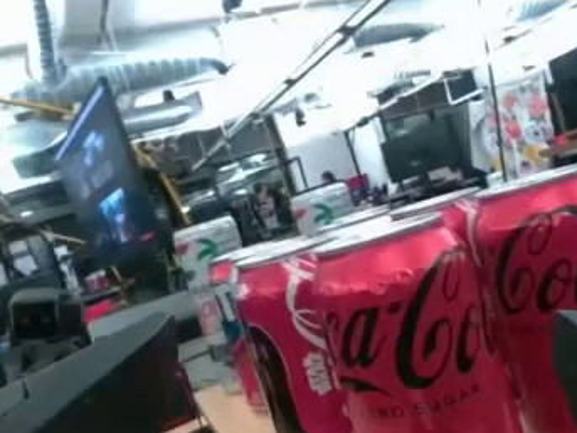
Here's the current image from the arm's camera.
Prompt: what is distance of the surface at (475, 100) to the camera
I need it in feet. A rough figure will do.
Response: Around 16 feet

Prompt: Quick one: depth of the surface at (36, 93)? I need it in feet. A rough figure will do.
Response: Around 14 feet

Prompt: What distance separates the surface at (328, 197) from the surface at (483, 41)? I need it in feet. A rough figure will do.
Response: Around 16 feet

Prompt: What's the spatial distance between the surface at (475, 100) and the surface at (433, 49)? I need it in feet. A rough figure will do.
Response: Around 2 feet

